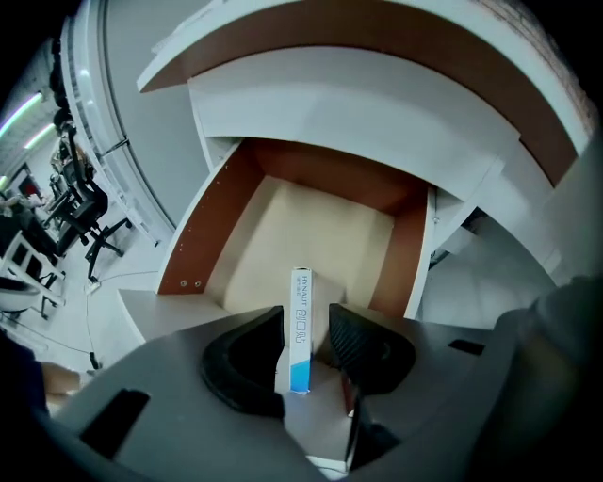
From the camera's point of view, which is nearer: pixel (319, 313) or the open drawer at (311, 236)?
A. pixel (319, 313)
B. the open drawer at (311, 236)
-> A
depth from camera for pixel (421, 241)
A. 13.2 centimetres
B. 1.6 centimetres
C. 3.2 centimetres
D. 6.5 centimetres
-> A
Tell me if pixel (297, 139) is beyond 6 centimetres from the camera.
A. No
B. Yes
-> B
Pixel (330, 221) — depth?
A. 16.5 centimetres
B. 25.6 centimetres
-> B
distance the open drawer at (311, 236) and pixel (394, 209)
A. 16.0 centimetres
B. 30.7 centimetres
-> A
